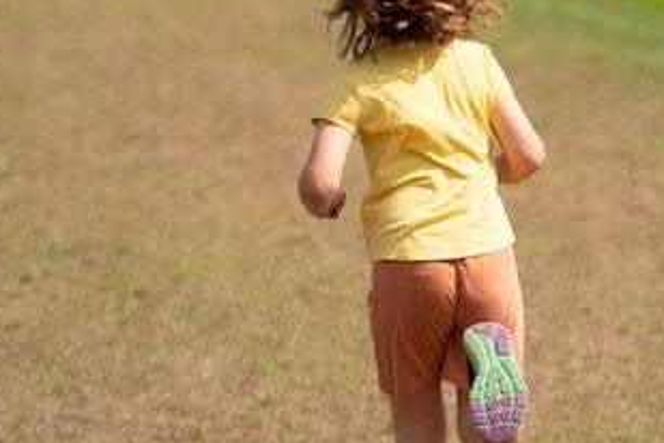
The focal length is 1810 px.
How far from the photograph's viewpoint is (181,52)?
43.4 ft

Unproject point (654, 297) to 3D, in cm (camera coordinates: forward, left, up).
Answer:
(735, -132, -31)

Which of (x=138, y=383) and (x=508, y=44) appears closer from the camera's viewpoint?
(x=138, y=383)

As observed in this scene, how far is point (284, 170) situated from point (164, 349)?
3159 millimetres

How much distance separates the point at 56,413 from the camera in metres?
6.07

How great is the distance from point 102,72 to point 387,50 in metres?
8.60

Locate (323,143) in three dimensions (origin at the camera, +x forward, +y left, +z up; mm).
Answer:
(4096, 19, 177)

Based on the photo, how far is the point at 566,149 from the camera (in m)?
10.2

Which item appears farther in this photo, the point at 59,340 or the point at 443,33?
the point at 59,340

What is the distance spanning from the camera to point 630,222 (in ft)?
28.1

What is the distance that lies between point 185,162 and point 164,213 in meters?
1.17

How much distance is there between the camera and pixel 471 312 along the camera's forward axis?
4.11 meters

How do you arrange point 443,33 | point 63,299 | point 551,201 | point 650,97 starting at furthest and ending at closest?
1. point 650,97
2. point 551,201
3. point 63,299
4. point 443,33

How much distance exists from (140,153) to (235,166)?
62cm

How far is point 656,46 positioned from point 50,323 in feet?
25.4

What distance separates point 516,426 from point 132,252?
14.2ft

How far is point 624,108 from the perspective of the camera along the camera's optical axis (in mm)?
11327

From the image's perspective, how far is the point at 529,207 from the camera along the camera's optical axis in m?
8.92

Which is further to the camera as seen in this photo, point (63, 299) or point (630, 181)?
point (630, 181)

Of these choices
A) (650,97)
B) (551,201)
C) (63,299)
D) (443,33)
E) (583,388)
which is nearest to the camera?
(443,33)

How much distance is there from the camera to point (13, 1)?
51.3 feet

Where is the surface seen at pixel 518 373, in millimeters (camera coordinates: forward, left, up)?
(4005, -416, -337)

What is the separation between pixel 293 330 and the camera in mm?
6976
